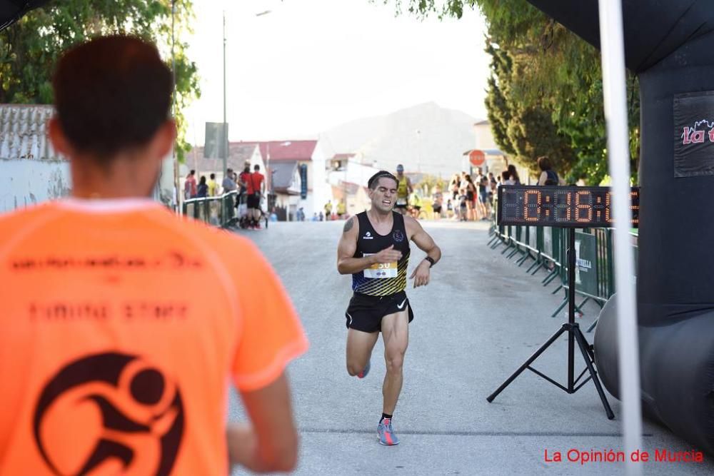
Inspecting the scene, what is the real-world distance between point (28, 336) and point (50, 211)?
25cm

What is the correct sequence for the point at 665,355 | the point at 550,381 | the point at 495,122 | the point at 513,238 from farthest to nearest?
the point at 495,122, the point at 513,238, the point at 550,381, the point at 665,355

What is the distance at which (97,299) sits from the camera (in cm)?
190

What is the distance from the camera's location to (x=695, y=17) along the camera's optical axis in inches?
258

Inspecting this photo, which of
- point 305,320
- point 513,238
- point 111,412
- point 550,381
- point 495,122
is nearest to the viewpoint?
point 111,412

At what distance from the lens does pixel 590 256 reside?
1326cm

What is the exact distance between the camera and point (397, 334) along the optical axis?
23.8ft

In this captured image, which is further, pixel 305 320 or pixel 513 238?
pixel 513 238

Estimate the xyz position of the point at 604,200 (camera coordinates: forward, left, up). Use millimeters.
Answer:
(8102, -1981, 303)

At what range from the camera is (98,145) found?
6.61 feet

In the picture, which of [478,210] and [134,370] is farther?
[478,210]

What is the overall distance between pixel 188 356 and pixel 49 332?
26 centimetres

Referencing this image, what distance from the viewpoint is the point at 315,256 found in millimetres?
21094

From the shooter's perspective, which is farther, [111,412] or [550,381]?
[550,381]

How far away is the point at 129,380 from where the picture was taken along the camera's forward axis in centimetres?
188

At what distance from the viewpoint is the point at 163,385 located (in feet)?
6.20

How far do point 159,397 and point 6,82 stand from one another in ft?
78.3

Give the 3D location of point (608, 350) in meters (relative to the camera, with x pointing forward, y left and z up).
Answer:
(7.59, -1.89, -0.85)

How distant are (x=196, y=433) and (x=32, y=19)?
2240 cm

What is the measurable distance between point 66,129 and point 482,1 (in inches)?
461

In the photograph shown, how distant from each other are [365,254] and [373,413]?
1525 millimetres

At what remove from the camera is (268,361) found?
199 cm

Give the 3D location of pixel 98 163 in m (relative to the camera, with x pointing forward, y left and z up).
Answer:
(2.02, 0.52, 0.15)
